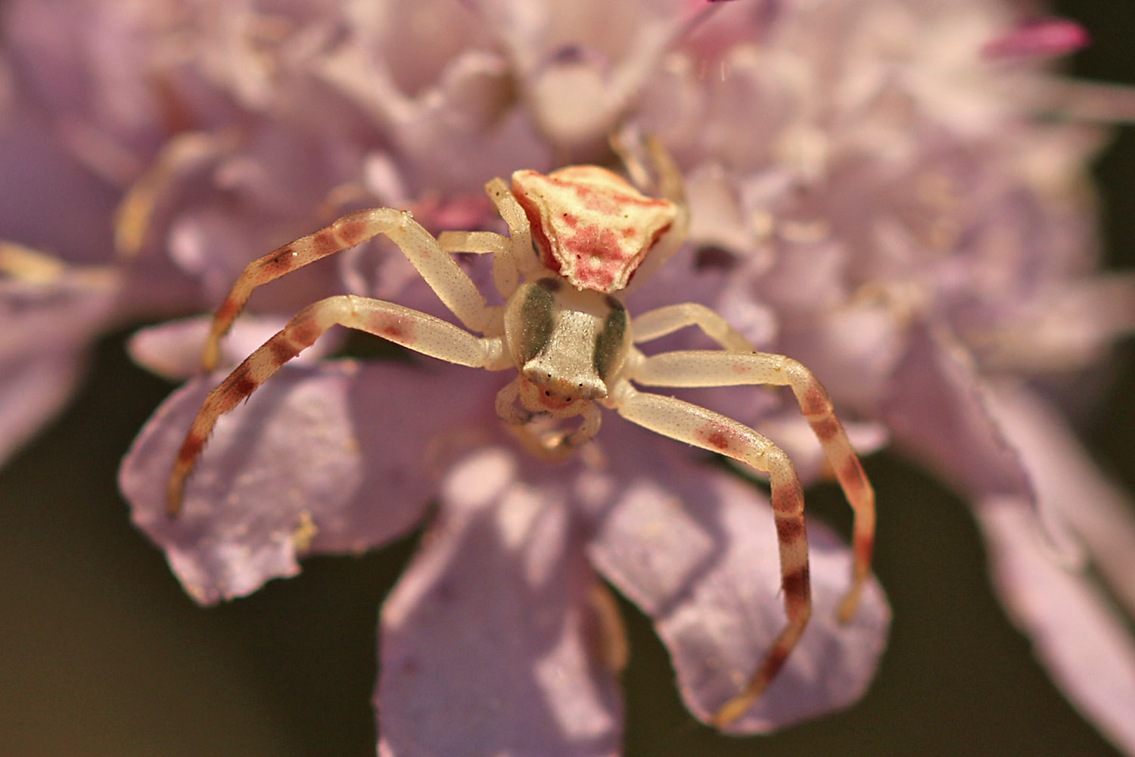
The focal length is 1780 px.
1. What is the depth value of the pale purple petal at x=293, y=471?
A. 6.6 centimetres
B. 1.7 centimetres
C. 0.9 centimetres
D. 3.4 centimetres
D.
